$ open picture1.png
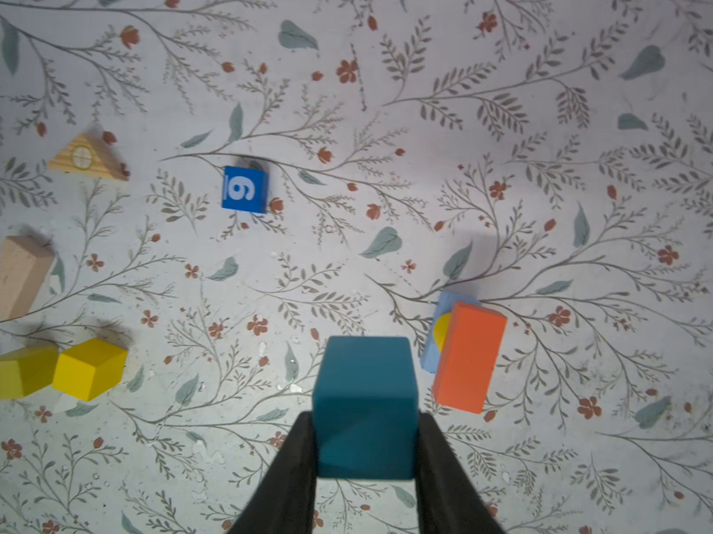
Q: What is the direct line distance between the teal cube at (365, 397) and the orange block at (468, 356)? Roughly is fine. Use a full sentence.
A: A string stretched from the teal cube at (365, 397) to the orange block at (468, 356) would measure 0.12 m.
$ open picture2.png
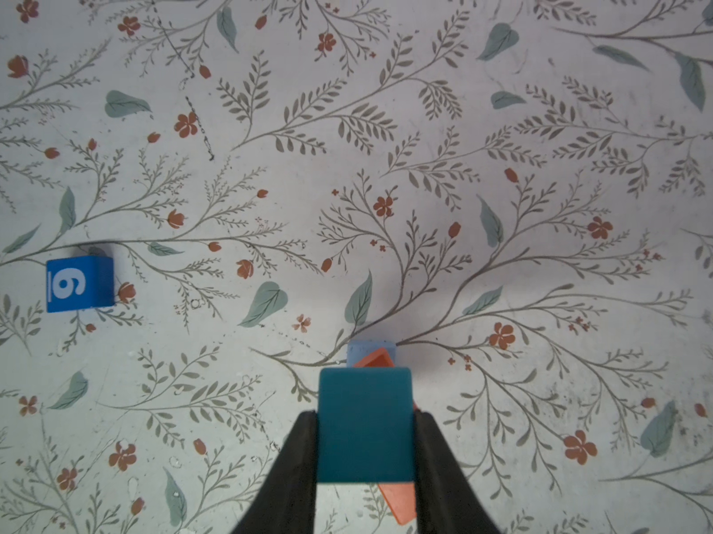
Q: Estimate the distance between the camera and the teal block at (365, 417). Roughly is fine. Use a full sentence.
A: The teal block at (365, 417) appears at a camera distance of 0.09 m.
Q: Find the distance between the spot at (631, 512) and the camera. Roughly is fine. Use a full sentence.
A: From the lens, the spot at (631, 512) is about 0.17 m away.
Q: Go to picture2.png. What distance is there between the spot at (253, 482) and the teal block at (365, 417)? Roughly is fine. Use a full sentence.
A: Between the spot at (253, 482) and the teal block at (365, 417), the distance is 0.14 m.
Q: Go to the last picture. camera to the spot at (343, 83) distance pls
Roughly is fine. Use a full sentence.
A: The z-distance from the camera to the spot at (343, 83) is 0.20 m.
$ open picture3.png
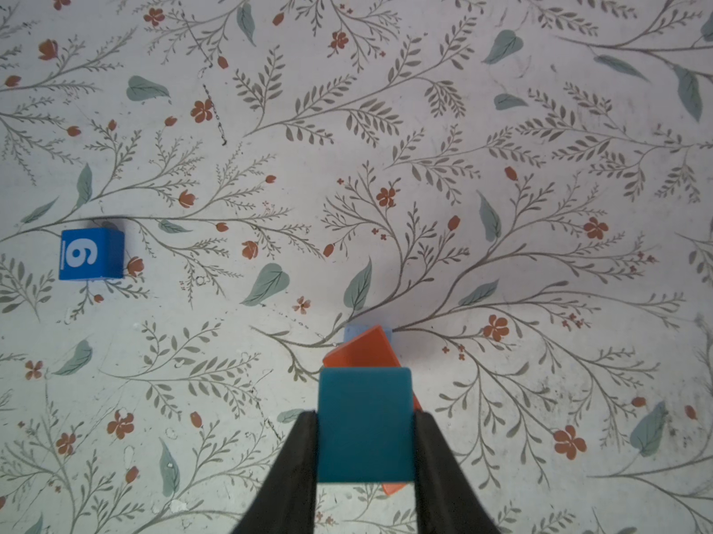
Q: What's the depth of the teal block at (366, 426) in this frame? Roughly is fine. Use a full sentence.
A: The teal block at (366, 426) appears at a camera distance of 0.09 m.
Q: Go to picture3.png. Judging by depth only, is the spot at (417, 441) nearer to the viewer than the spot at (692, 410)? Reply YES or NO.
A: YES
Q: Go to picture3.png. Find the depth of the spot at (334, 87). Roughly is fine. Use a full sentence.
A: Measured from the camera, the spot at (334, 87) is 0.21 m away.
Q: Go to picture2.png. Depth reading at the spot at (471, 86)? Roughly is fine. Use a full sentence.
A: The spot at (471, 86) appears at a camera distance of 0.20 m.
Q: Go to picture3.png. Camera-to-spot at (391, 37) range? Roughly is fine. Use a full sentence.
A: Along the camera's viewing axis, the spot at (391, 37) is 0.21 m out.
